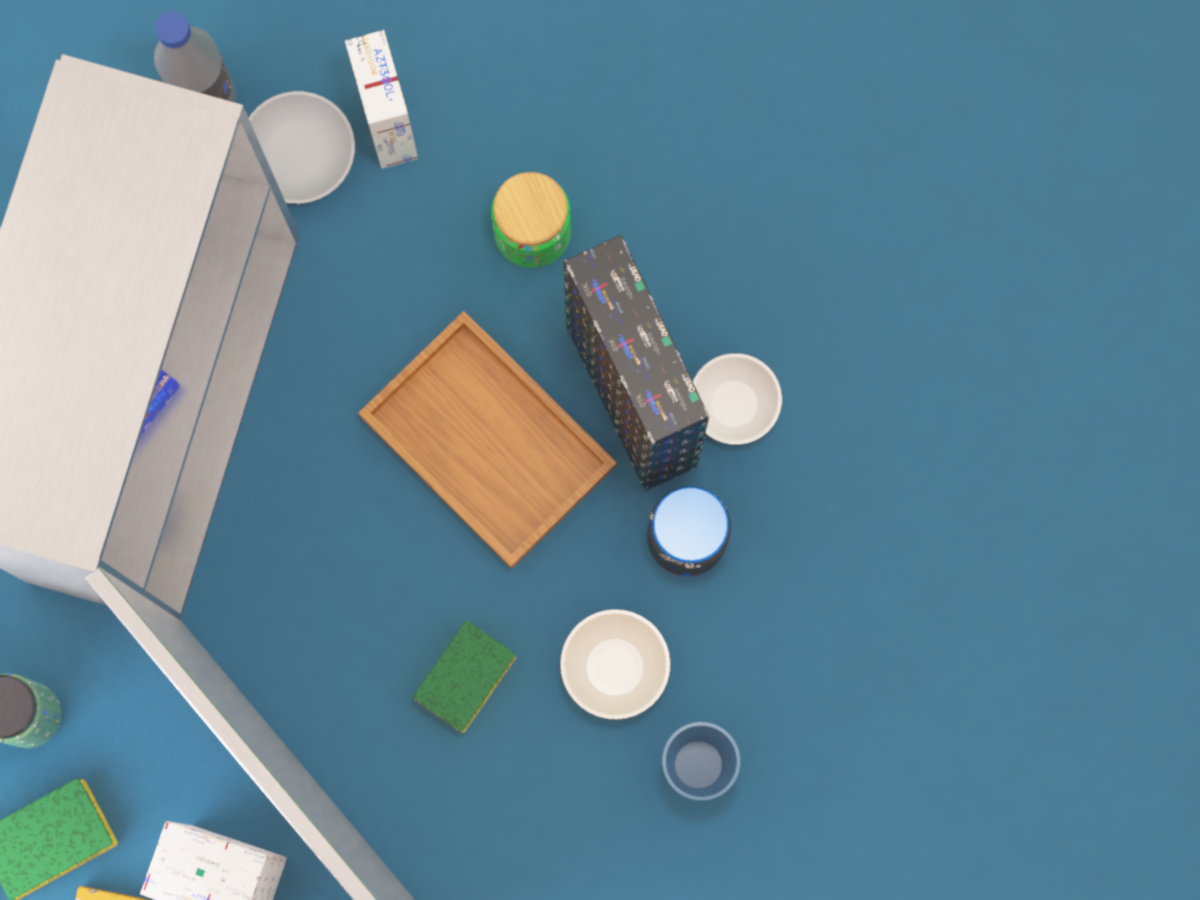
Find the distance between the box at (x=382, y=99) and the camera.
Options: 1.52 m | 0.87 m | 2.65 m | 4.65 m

2.65 m

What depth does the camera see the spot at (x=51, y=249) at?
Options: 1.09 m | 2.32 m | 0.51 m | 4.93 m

2.32 m

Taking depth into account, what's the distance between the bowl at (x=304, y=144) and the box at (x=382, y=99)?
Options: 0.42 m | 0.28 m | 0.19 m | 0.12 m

0.19 m

